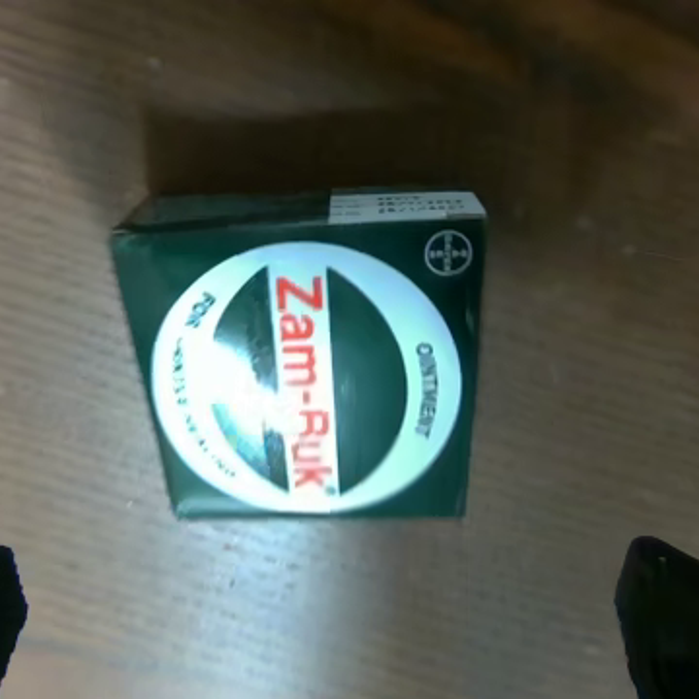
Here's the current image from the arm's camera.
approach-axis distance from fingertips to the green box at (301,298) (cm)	2.8
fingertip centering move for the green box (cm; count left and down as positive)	[-0.1, -3.4]
